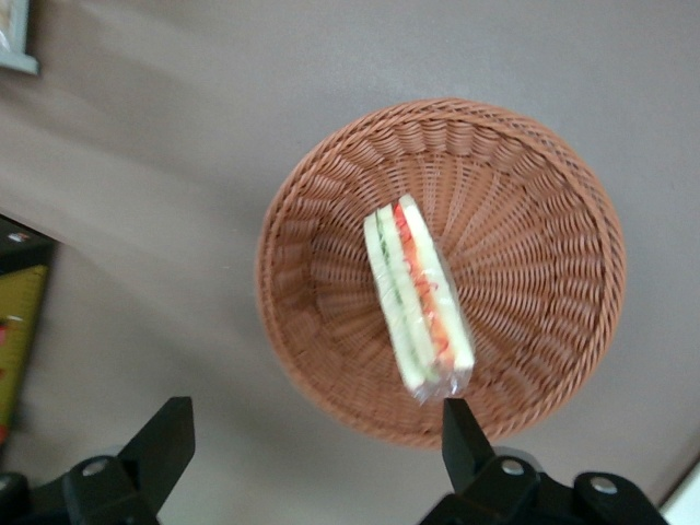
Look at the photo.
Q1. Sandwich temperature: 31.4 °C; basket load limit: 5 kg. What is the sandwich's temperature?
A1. 31.4 °C

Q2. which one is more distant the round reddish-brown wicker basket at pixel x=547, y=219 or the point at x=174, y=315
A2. the point at x=174, y=315

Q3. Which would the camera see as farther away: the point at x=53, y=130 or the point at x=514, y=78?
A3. the point at x=53, y=130

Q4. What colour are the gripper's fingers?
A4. The gripper's fingers are black.

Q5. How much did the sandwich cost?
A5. The photo can't show what the sandwich cost.

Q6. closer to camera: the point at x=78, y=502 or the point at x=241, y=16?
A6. the point at x=78, y=502

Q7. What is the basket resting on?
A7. A plain grey surface.

